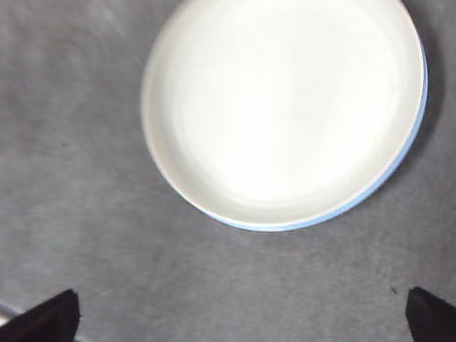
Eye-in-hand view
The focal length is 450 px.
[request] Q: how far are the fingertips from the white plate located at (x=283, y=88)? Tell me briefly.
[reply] The white plate located at (x=283, y=88) lies roughly 24.7 centimeters from the fingertips.
